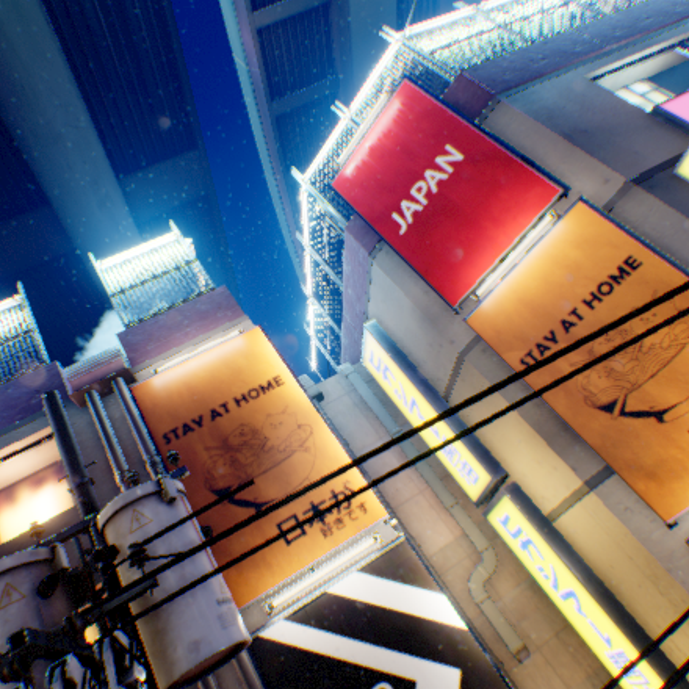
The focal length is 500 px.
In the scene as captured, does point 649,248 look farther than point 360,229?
No

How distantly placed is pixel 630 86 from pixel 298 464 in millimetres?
10403

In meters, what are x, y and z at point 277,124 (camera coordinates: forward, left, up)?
(22.86, 3.08, 9.85)

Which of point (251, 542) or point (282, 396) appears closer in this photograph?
point (251, 542)

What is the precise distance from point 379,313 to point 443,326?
2309 millimetres

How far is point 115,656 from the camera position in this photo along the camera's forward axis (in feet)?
10.2

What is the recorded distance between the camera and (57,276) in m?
22.6

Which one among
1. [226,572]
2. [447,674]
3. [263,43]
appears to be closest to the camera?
[447,674]

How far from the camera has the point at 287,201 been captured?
85.9 ft

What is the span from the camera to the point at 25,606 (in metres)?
3.88

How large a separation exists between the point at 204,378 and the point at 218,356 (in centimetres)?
52

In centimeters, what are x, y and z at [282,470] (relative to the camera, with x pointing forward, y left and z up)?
(794, 102, -205)

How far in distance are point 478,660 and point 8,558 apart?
5.71 meters

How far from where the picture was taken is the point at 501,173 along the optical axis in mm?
9300

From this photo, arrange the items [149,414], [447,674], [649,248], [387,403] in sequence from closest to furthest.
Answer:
[447,674], [649,248], [149,414], [387,403]

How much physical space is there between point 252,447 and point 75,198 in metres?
15.9

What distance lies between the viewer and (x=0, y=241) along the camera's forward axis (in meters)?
19.7

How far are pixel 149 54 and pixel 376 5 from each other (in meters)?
8.76

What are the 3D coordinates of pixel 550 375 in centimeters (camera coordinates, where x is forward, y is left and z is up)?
(843, -333, -52)

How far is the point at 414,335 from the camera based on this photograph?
35.6 feet

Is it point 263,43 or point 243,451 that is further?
point 263,43

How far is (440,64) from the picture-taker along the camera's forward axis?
35.4 feet

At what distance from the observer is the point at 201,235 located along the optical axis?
2602cm
